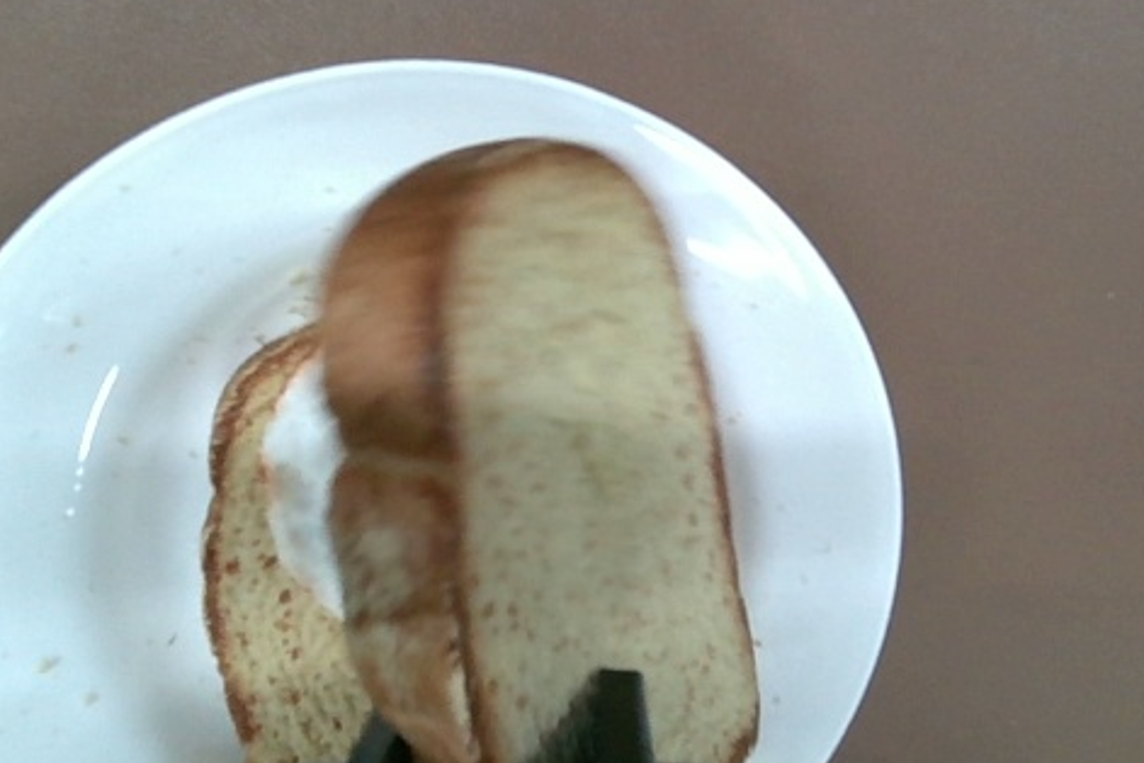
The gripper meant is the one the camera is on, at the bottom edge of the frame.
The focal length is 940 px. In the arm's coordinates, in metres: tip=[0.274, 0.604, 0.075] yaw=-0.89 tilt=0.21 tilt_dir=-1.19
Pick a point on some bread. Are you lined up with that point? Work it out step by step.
Bread: pixel (530, 523)
Spot straight below the gripper: (519, 730)
Error right in the image ≈ 0.001 m
Error up in the image ≈ 0.042 m
Image right, in the arm's axes = (cos(yaw), sin(yaw)) = (cos(-0.89), sin(-0.89)) = (0.629, -0.777)
Image up, in the arm's axes = (-sin(yaw), cos(yaw)) = (0.777, 0.629)
Move = error right × image right + error up × image up = 0.001 × (0.629, -0.777) + 0.042 × (0.777, 0.629) = (0.033, 0.026) m
Target = tip + move = (0.274, 0.604) + (0.033, 0.026) = (0.307, 0.630) m
Distance to move = √(0.033² + 0.026²) = 0.042 m
Lined up (within 0.02 m)? 0.042 ≥ 0.02, so no
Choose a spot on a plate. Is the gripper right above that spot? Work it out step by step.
Plate: pixel (49, 470)
Spot straight below the gripper: (519, 730)
Error right in the image ≈ -0.091 m
Error up in the image ≈ 0.037 m
Image right, in the arm's axes = (cos(yaw), sin(yaw)) = (cos(-0.89), sin(-0.89)) = (0.629, -0.777)
Image up, in the arm's axes = (-sin(yaw), cos(yaw)) = (0.777, 0.629)
Move = error right × image right + error up × image up = -0.091 × (0.629, -0.777) + 0.037 × (0.777, 0.629) = (-0.028, 0.094) m
Target = tip + move = (0.274, 0.604) + (-0.028, 0.094) = (0.246, 0.698) m
Distance to move = √((-0.028)² + 0.094²) = 0.098 m
Lined up (within 0.02 m)? 0.098 ≥ 0.02, so no
